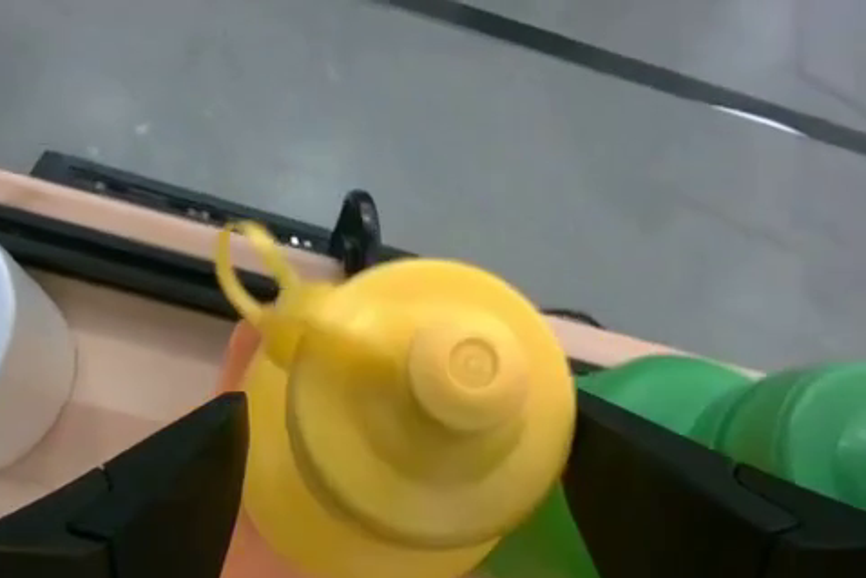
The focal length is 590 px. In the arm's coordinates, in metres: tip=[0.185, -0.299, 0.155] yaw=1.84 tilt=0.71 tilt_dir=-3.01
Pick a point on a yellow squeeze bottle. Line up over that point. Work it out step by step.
Yellow squeeze bottle: at (404, 426)
Going straight down, the gripper lands at: (415, 422)
Offset right in the picture ~ -0.006 m
Offset up in the picture ~ -0.004 m
Picture right, in the arm's axes = (cos(yaw), sin(yaw)) = (cos(1.84), sin(1.84)) = (-0.266, 0.964)
Picture up, in the arm's axes = (-sin(yaw), cos(yaw)) = (-0.964, -0.266)
Move = offset right * picture right + offset up * picture up = -0.006 * (-0.266, 0.964) + (-0.004) * (-0.964, -0.266) = (0.005, -0.005) m
Target = tip + move = (0.185, -0.299) + (0.005, -0.005) = (0.190, -0.304) m
Distance to move = sqrt(0.005**2 + (-0.005)**2) = 0.007 m
Lined up before moving (within 0.02 m)? 0.007 < 0.02, so yes
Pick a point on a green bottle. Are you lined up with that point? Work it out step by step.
Green bottle: at (770, 435)
Going straight down, the gripper lands at: (415, 422)
Offset right in the picture ~ 0.063 m
Offset up in the picture ~ -0.003 m
Picture right, in the arm's axes = (cos(yaw), sin(yaw)) = (cos(1.84), sin(1.84)) = (-0.266, 0.964)
Picture up, in the arm's axes = (-sin(yaw), cos(yaw)) = (-0.964, -0.266)
Move = offset right * picture right + offset up * picture up = 0.063 * (-0.266, 0.964) + (-0.003) * (-0.964, -0.266) = (-0.014, 0.062) m
Target = tip + move = (0.185, -0.299) + (-0.014, 0.062) = (0.171, -0.237) m
Distance to move = sqrt((-0.014)**2 + 0.062**2) = 0.064 m
Lined up (within 0.02 m)? 0.064 >= 0.02, so no
